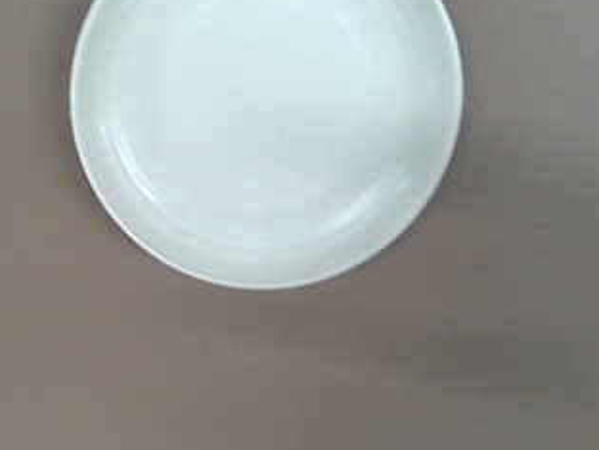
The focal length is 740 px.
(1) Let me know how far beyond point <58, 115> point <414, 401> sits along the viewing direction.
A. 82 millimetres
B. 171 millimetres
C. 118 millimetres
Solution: A
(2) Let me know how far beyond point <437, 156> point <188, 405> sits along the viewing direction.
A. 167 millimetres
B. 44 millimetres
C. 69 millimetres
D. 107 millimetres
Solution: C
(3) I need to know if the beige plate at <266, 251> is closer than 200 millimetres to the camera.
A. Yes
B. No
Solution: B
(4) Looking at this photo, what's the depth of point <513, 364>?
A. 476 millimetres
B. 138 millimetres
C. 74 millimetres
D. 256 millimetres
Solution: A
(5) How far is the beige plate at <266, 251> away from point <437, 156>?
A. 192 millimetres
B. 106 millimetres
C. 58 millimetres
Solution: B
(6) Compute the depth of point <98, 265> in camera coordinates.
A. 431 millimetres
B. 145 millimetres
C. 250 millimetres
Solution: A
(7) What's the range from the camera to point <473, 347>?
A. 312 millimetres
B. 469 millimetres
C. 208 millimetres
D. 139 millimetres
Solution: B
